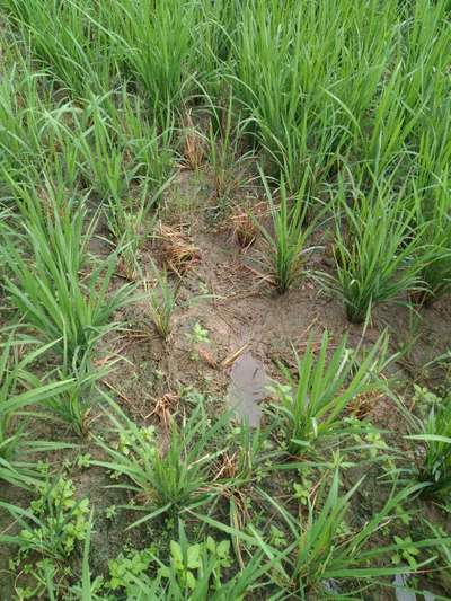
What would you say the width of the water puddle at pixel <247, 388> is?

around 0.08 m

How big is the green rice seedling at pixel <332, 546> along its longest side?

around 0.47 m

Can you estimate how far the water puddle at pixel <247, 388> is from the green rice seedling at pixel <332, 546>?

around 0.44 m

Which is farther from the spot the photo was taken from, the green rice seedling at pixel <332, 546> or the water puddle at pixel <247, 388>?

the water puddle

